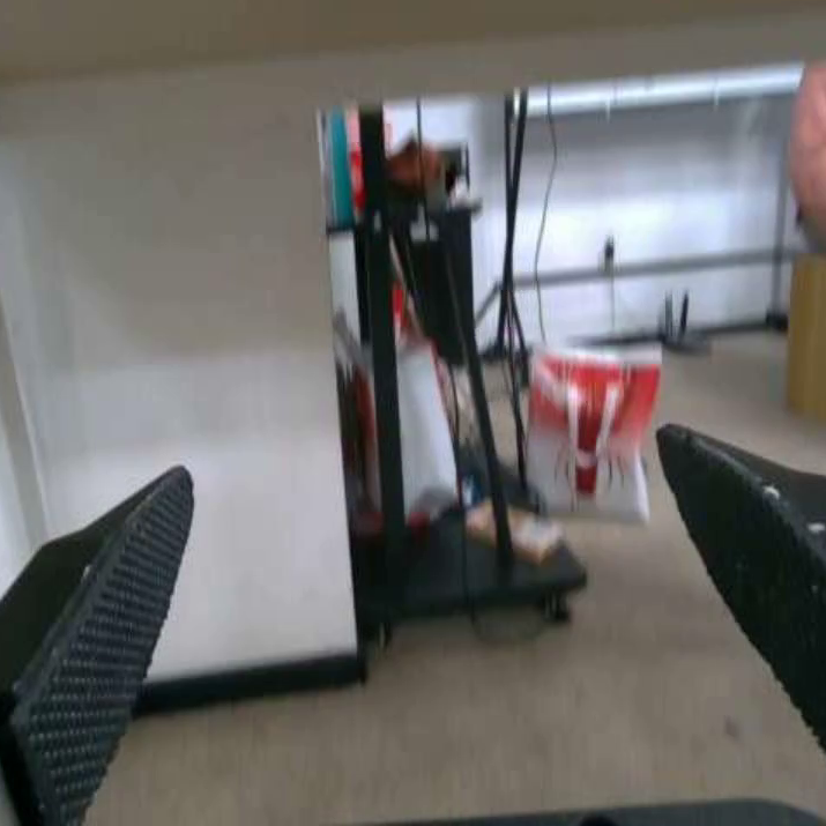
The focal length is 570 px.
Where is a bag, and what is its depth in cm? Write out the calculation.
Pixel: (592, 400)
Opposite edges: (528, 424), (643, 433)
Size in the image = sqrt((643 - 528)**2 + (433 - 424)**2) = 115 px
Physical size ~ 25.6 cm
Distance from the camera = focal length * physical size / size in the image = 570 * 25.6 / 115 = 126.9 cm
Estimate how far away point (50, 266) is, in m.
0.768
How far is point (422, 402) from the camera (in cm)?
109.5
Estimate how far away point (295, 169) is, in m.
0.775
